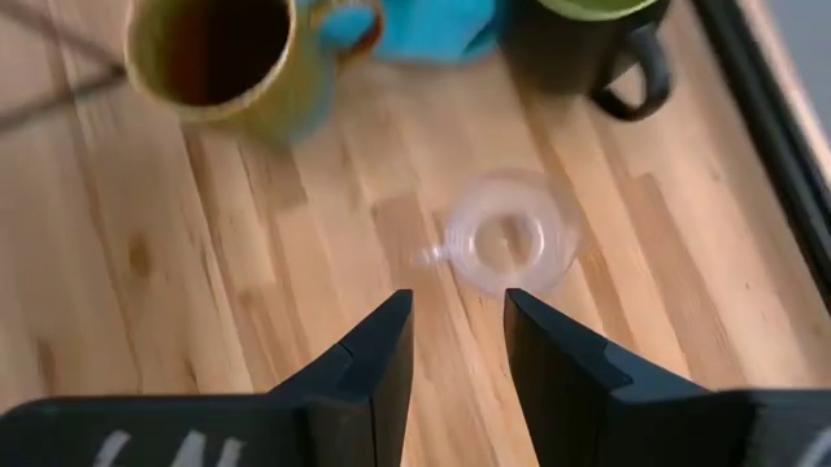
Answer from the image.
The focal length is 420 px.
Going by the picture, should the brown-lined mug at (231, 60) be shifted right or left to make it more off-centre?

left

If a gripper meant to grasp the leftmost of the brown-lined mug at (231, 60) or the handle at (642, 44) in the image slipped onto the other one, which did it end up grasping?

the handle

